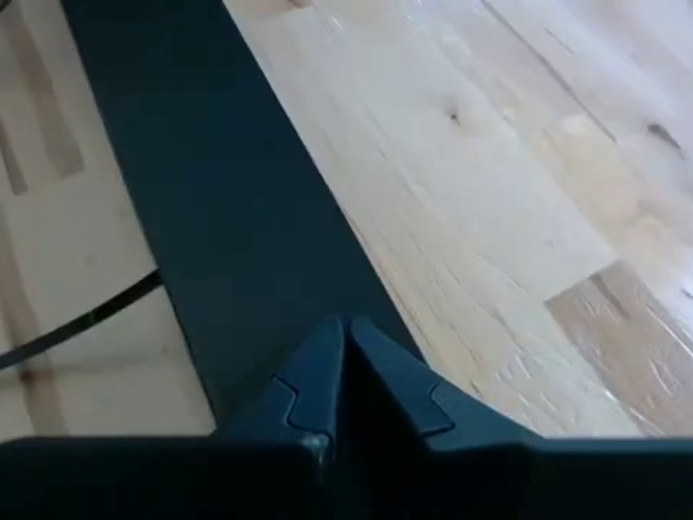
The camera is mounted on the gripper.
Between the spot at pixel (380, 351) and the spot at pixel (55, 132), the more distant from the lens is the spot at pixel (55, 132).
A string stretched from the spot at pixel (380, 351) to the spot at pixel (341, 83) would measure 14 cm.
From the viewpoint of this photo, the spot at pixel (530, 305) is 17 cm away.
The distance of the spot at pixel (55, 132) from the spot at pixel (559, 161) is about 20 cm.
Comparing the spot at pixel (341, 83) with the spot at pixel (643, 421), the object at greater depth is the spot at pixel (341, 83).
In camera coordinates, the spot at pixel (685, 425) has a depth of 16 cm.
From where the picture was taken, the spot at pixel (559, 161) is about 20 cm away.
